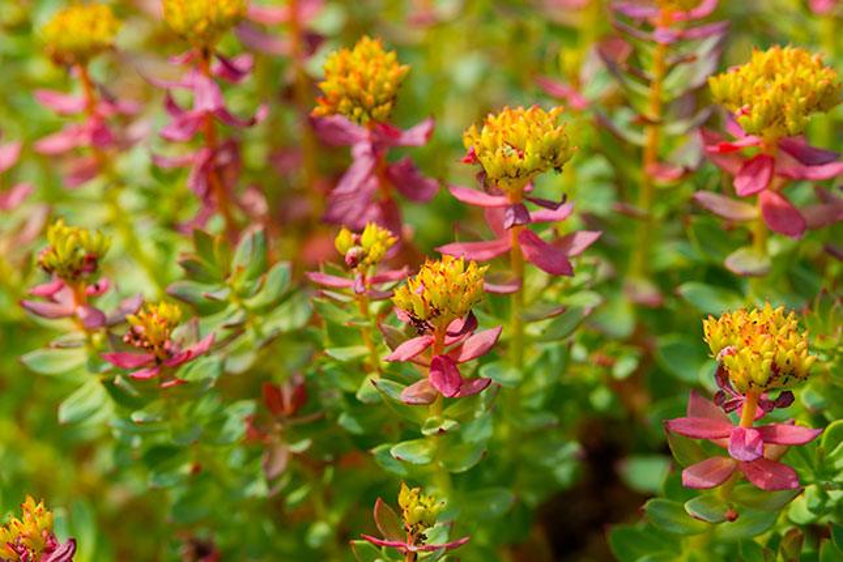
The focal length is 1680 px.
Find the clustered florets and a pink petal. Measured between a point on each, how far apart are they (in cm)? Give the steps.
Clustered florets: at (776, 90), depth ≈ 43.5 cm
Pink petal: at (477, 248), depth ≈ 44.7 cm
Gap in the image plane ≈ 8.7 cm
Depth gap = 44.7 - 43.5 = 1.2 cm
Distance = √(gap in the image plane² + depth gap²) = √(8.7² + 1.2²) = 8.8 cm
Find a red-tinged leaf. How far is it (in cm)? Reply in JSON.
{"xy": [726, 207], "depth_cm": 47.2}
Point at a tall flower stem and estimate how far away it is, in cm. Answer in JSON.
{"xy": [650, 154], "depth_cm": 51.8}
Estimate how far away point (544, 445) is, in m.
0.493
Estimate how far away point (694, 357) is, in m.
0.494
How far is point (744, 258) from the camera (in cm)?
47.7
